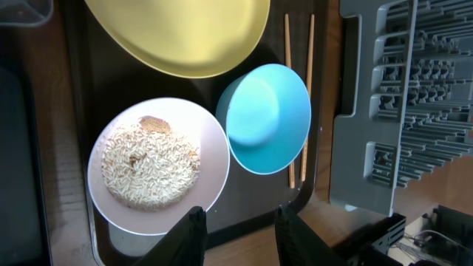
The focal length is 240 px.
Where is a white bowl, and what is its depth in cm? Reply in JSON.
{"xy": [186, 115], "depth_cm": 23.3}
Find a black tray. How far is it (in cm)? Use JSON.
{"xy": [115, 82], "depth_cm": 21.3}
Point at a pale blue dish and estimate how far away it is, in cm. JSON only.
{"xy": [263, 107], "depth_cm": 30.6}
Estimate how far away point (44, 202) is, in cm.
19.7
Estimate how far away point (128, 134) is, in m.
0.219
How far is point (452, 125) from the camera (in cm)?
56.7
